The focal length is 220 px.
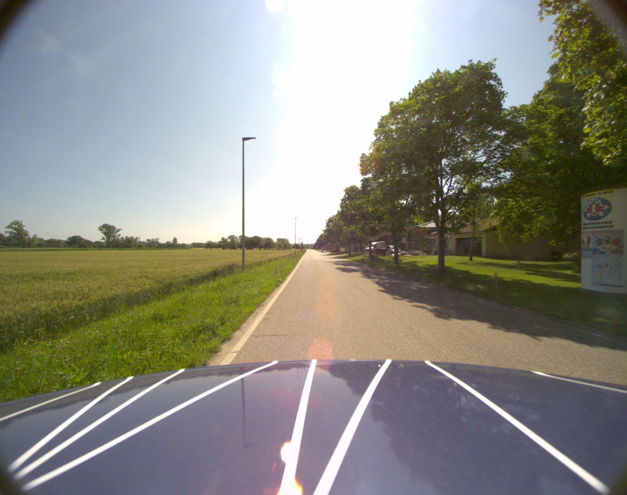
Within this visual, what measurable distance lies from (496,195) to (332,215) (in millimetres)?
47050

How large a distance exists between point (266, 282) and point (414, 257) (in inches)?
893

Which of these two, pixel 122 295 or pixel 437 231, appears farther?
pixel 437 231

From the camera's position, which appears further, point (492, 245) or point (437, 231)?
point (492, 245)

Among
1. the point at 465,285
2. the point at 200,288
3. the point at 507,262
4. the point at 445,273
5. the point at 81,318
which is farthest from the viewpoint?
the point at 507,262

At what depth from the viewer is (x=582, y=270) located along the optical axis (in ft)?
23.2

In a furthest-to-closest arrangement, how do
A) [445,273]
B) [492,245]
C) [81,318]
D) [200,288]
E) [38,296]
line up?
1. [492,245]
2. [445,273]
3. [200,288]
4. [38,296]
5. [81,318]

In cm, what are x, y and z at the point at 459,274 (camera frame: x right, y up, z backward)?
(880, -148, -1334)

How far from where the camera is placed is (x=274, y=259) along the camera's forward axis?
2505 centimetres

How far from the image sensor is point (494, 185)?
10100 mm

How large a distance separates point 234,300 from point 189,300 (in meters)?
1.54

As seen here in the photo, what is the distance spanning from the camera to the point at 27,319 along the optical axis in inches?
148

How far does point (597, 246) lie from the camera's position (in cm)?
667

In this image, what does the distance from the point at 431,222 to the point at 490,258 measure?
55.9 ft

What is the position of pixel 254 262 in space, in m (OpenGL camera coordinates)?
(-4.92, -1.02, -17.91)

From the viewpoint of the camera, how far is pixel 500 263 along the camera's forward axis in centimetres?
1994

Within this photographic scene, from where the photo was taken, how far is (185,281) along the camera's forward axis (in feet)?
27.6

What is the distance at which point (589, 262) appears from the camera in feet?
22.4

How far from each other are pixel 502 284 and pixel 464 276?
2713mm

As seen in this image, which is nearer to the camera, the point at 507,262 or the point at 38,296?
the point at 38,296

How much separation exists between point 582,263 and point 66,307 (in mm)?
14247

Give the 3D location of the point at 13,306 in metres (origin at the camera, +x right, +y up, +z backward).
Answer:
(-6.22, -1.16, -4.54)

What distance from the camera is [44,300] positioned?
5035mm
